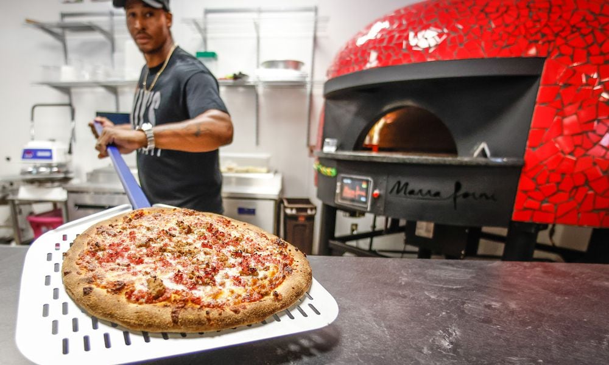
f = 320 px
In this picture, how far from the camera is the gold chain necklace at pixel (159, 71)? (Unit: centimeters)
roughly 133.2 cm
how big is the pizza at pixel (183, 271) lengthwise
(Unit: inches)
roughly 15.5 in
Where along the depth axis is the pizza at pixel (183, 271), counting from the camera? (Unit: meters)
roughly 0.504 m
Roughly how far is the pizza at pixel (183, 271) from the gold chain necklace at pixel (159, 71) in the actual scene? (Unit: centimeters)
roughly 110.3 cm
